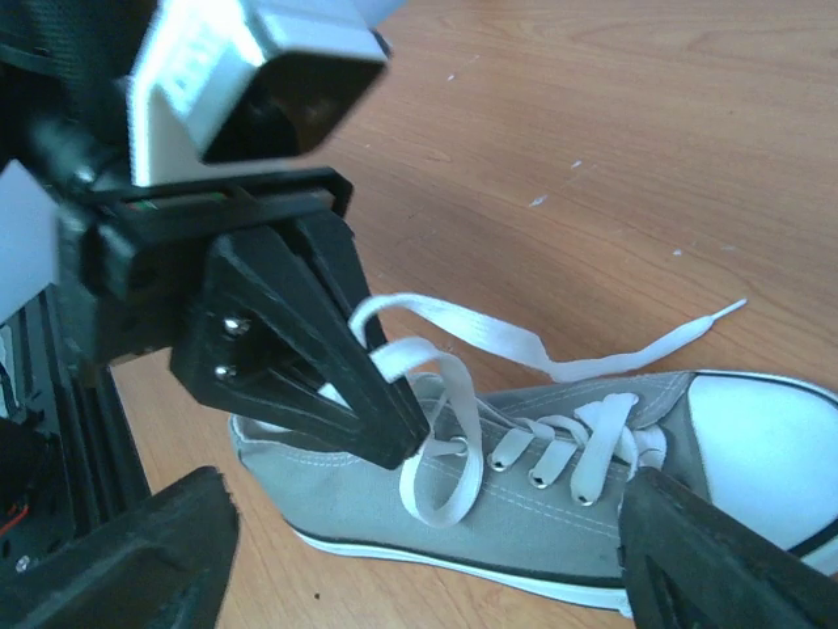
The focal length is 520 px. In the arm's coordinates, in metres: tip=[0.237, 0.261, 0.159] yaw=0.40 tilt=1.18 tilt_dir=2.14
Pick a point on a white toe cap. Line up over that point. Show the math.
White toe cap: pixel (773, 446)
Going straight down, the gripper lands at: (573, 626)
Gap right in the picture: about 0.083 m
Gap up in the picture: about 0.042 m
Picture right, in the arm's axes = (cos(yaw), sin(yaw)) = (cos(0.40), sin(0.40)) = (0.921, 0.389)
Picture up, in the arm's axes = (-sin(yaw), cos(yaw)) = (-0.389, 0.921)
Move = gap right * picture right + gap up * picture up = 0.083 * (0.921, 0.389) + 0.042 * (-0.389, 0.921) = (0.060, 0.071) m
Goal = tip + move = (0.237, 0.261) + (0.060, 0.071) = (0.297, 0.332) m
Length of the move = sqrt(0.060^2 + 0.071^2) = 0.093 m
Lined up before moving (within 0.02 m)? 0.093 >= 0.02, so no
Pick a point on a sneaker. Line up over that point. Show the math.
Sneaker: pixel (327, 485)
Going straight down, the gripper lands at: (573, 626)
Gap right in the picture: about -0.088 m
Gap up in the picture: about 0.051 m
Picture right, in the arm's axes = (cos(yaw), sin(yaw)) = (cos(0.40), sin(0.40)) = (0.921, 0.389)
Picture up, in the arm's axes = (-sin(yaw), cos(yaw)) = (-0.389, 0.921)
Move = gap right * picture right + gap up * picture up = -0.088 * (0.921, 0.389) + 0.051 * (-0.389, 0.921) = (-0.101, 0.013) m
Goal = tip + move = (0.237, 0.261) + (-0.101, 0.013) = (0.136, 0.274) m
Length of the move = sqrt((-0.101)^2 + 0.013^2) = 0.102 m
Lined up before moving (within 0.02 m)? 0.102 >= 0.02, so no
